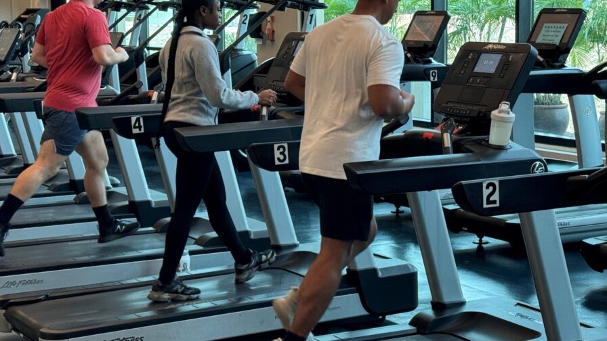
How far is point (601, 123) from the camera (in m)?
7.387
